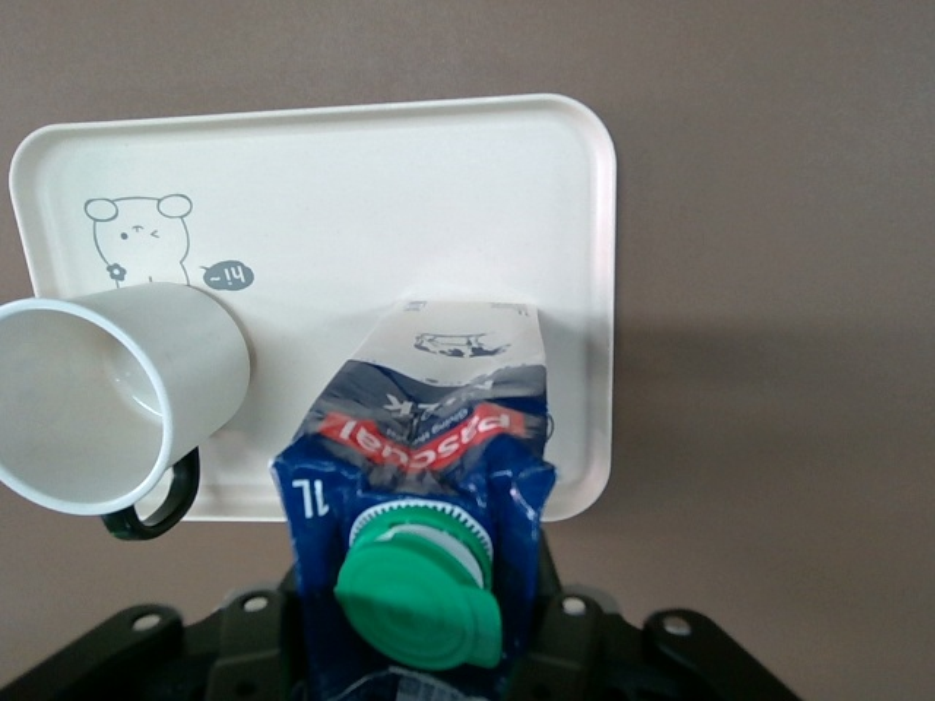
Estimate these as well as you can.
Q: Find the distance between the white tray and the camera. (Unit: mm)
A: Somewhere near 292 mm.
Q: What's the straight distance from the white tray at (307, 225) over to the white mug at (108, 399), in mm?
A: Estimated: 142 mm.
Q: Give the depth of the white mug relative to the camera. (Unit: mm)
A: The white mug sits about 299 mm away.
